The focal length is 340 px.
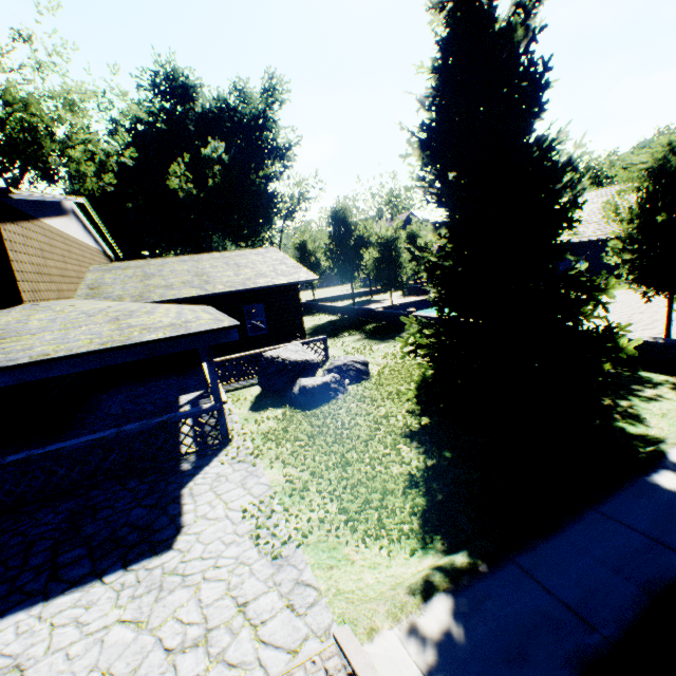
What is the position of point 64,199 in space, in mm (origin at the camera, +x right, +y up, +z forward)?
(-11625, 5914, 14391)

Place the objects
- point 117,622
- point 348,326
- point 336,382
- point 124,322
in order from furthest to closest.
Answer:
point 348,326
point 336,382
point 124,322
point 117,622

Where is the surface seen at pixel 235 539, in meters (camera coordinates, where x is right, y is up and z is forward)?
(-1.60, -3.13, 5.26)

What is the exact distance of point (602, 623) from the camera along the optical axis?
11.1 ft

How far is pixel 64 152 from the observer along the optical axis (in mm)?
30234

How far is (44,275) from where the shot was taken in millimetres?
11797

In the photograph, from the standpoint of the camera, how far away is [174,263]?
1934 centimetres

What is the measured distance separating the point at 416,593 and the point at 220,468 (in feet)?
15.9

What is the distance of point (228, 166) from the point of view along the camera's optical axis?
4375 cm

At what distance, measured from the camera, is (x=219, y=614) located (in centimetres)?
410

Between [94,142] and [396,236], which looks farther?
[94,142]

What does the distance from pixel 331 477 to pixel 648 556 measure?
14.9ft

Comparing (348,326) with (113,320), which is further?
(348,326)

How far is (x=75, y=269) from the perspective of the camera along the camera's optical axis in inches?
616

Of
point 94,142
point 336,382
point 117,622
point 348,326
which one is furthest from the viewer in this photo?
point 94,142

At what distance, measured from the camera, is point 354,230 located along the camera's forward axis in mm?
26672

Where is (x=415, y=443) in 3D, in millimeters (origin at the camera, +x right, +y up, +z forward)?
(1680, -2275, 7316)

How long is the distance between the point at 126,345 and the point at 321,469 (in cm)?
455

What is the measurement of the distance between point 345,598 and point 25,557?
532 centimetres

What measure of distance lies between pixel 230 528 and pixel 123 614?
1.61 m

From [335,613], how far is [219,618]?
140 centimetres

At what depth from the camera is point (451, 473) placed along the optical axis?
6148 millimetres
